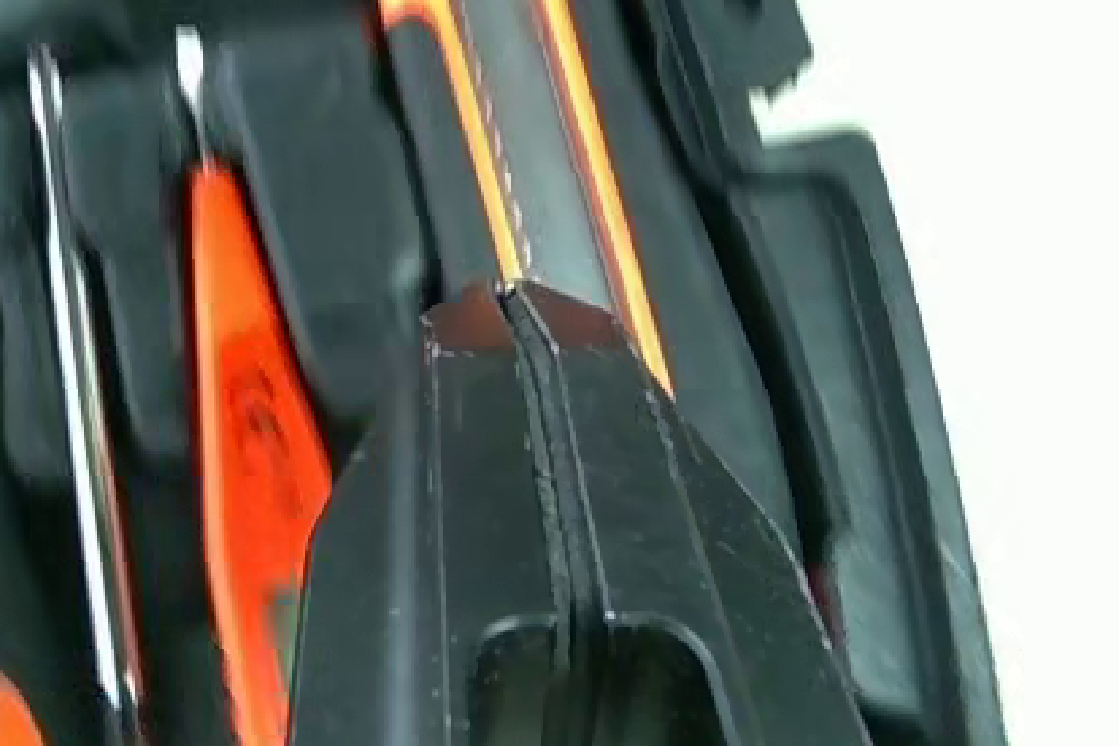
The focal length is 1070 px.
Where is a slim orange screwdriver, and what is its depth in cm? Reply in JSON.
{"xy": [266, 460], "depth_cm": 13.1}
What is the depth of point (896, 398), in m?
0.122
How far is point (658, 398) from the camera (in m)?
0.074
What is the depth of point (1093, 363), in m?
0.152
